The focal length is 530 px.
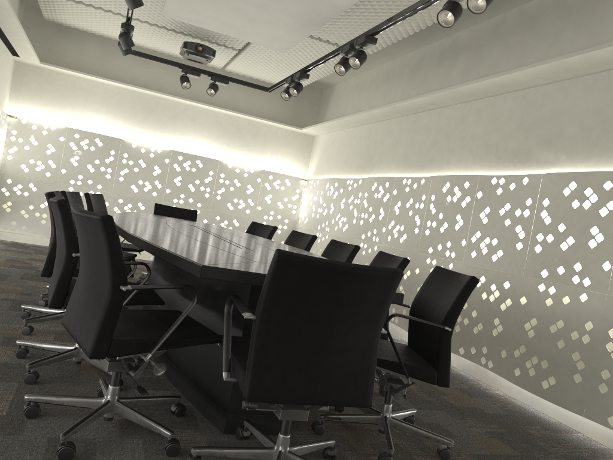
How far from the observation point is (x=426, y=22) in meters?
4.05

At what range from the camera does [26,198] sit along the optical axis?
6001 mm

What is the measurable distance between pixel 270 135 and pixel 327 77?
3.57 feet

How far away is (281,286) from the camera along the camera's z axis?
151cm

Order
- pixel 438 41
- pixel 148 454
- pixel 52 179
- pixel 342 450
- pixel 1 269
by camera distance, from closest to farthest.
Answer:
pixel 148 454 < pixel 342 450 < pixel 1 269 < pixel 438 41 < pixel 52 179

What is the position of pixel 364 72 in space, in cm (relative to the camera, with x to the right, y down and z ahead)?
(67, -183, 616)

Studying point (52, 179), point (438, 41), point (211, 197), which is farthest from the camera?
point (211, 197)

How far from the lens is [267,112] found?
23.2ft

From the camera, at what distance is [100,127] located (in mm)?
6351

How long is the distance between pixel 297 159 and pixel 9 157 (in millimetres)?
3482

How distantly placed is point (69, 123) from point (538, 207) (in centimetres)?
526

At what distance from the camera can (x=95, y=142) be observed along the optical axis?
6.20m

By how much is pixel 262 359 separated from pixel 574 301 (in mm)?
2158

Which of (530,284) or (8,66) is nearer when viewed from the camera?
(530,284)

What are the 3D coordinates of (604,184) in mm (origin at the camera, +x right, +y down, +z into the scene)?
(1616, -248, 2875)

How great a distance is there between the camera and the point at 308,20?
138 inches

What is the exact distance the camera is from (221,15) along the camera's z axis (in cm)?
371

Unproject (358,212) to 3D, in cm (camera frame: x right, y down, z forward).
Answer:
(54, -18, 556)

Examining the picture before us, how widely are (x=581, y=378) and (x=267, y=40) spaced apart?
311cm

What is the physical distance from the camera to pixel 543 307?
10.3 feet

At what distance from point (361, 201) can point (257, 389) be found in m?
4.14

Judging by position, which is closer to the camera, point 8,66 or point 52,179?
point 8,66

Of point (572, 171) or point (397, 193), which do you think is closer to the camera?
point (572, 171)
